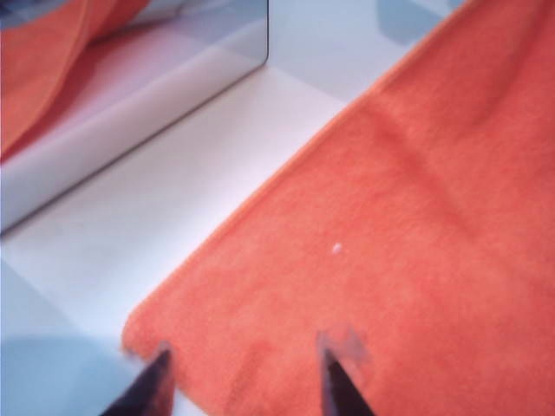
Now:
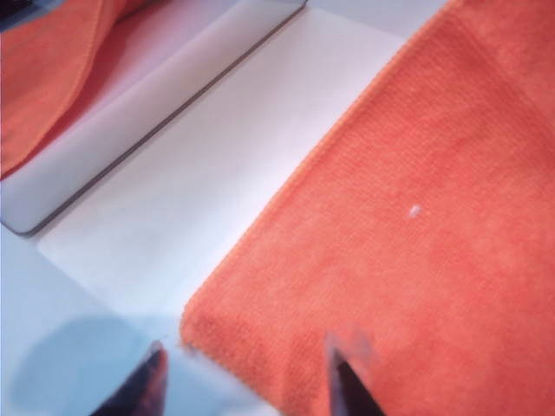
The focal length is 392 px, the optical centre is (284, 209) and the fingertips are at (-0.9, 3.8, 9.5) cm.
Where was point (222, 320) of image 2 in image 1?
[160, 330]
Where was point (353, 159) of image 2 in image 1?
[289, 200]
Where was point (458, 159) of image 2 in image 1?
[374, 209]
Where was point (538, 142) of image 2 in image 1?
[437, 201]
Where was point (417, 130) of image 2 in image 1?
[343, 183]
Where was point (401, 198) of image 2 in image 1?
[326, 237]
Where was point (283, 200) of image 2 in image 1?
[227, 230]
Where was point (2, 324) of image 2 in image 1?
out of view
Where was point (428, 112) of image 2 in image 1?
[352, 169]
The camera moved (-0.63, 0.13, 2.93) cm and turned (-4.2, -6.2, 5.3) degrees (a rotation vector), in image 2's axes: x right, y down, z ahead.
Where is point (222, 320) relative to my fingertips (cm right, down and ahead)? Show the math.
Same point in image 1: (160, 330)
Lens distortion: small
Without the rotation = (160, 330) rotated by (4.2, 6.2, -5.3) degrees = (217, 305)
Shift in y = 305 - 320 = -15 px
Pixels from centre = 305 - 209 = 96 px
Depth = (focal length * move down - pixels from centre * move ahead) / shift = (392 * 0.13 - 96 * 2.93) / (-15) = (50.96 - 281.28) / (-15) = -230.32 / (-15) = 15.4 cm
Right of the camera = (x - centre x) * depth / focal length = (222 - 284) * 15.4 / 392 = -2.4 cm
Down from the camera = (y - centre y) * depth / focal length = (320 - 209) * 15.4 / 392 = 4.4 cm
From the fingertips = (right, down, depth) - fingertips = (-2.4, 4.4, 15.4) - (-0.9, 3.8, 9.5) = (-1.5, 0.6, 5.9) cm
Is that point where the fingertips would close? no
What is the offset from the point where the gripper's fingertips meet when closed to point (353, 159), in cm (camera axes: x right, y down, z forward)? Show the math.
Same point in image 1: (289, 200)
Lens distortion: small
Without the rotation = (289, 200) rotated by (4.2, 6.2, -5.3) degrees = (330, 169)
Shift in x = 330 - 353 = -23 px
Pixels from centre = 330 - 284 = 46 px
Depth = (focal length * move right - pixels from centre * move ahead) / shift = (392 * (-0.63) - 46 * 2.93) / (-23) = (-246.96 - 134.78) / (-23) = -381.74 / (-23) = 16.6 cm
Right of the camera = (x - centre x) * depth / focal length = (353 - 284) * 16.6 / 392 = 2.9 cm
Down from the camera = (y - centre y) * depth / focal length = (159 - 209) * 16.6 / 392 = -2.1 cm
From the fingertips = (right, down, depth) - fingertips = (2.9, -2.1, 16.6) - (-0.9, 3.8, 9.5) = (3.8, -5.9, 7.1) cm
Is that point where the fingertips would close? no
